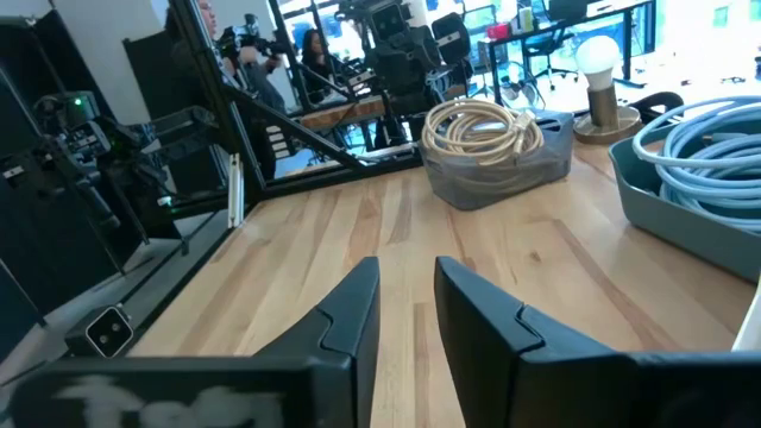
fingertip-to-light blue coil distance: 0.35 m
